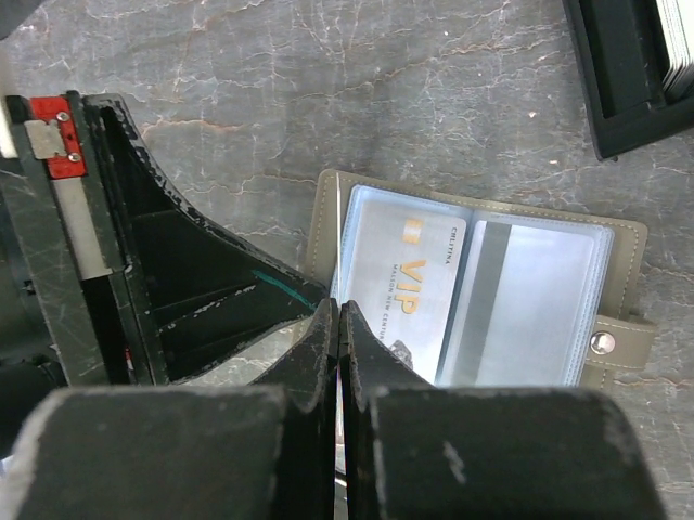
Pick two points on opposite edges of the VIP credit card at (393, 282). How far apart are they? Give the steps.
Actual size ≈ 5.5 cm
Edge pixels: (343, 272), (451, 295)
Size in the image = √((451 - 343)² + (295 - 272)²) = 110 px
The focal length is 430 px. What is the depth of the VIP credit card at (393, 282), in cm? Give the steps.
Distance from the camera = focal length · actual size / size in the image = 430 · 5.5 / 110 = 21.5 cm
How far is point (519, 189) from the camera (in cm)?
21.1
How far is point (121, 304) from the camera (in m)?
0.13
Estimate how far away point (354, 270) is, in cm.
19.9
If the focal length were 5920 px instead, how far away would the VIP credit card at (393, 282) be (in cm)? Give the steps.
Distance from the camera = focal length · actual size / size in the image = 5920 · 5.5 / 110 = 296.0 cm
